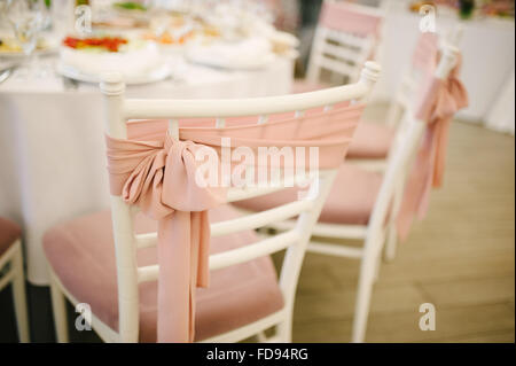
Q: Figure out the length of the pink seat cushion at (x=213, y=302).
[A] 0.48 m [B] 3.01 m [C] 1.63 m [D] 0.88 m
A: A
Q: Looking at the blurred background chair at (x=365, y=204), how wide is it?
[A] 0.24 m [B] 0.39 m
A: B
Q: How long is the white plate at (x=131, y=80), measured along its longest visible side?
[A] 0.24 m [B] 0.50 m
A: A
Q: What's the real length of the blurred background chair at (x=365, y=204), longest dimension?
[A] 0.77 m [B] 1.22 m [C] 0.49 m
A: A
